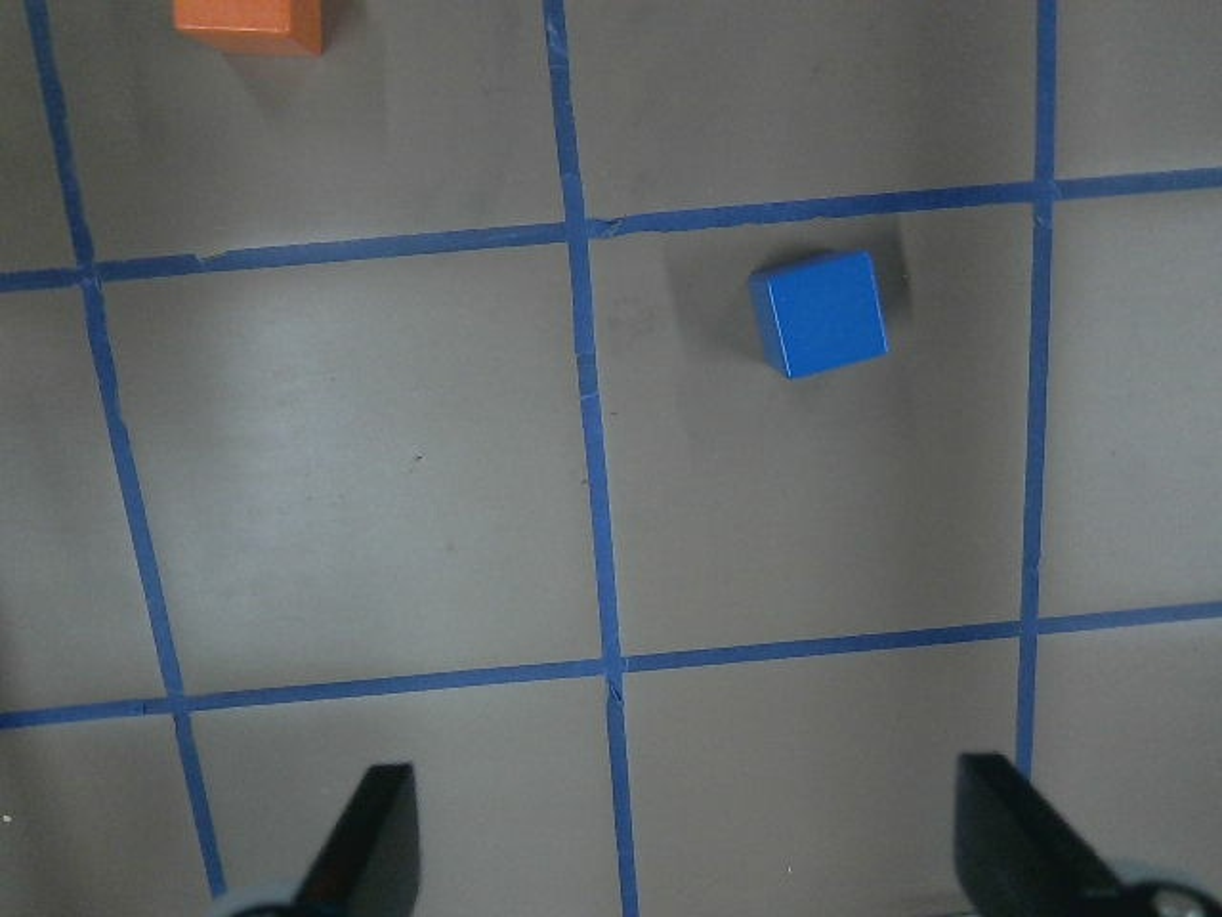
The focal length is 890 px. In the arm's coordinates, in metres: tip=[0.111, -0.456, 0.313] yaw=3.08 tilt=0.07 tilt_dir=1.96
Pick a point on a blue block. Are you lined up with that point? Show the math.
Blue block: at (816, 306)
Going straight down, the gripper lands at: (621, 466)
Offset right in the picture ≈ 0.089 m
Offset up in the picture ≈ 0.083 m
Picture right, in the arm's axes = (cos(yaw), sin(yaw)) = (cos(3.08), sin(3.08)) = (-0.998, 0.062)
Picture up, in the arm's axes = (-sin(yaw), cos(yaw)) = (-0.062, -0.998)
Move = offset right × picture right + offset up × picture up = 0.089 × (-0.998, 0.062) + 0.083 × (-0.062, -0.998) = (-0.094, -0.077) m
New position = tip + move = (0.111, -0.456) + (-0.094, -0.077) = (0.017, -0.533) m
Distance to move = √((-0.094)² + (-0.077)²) = 0.122 m
Lined up (within 0.02 m)? 0.122 ≥ 0.02, so no
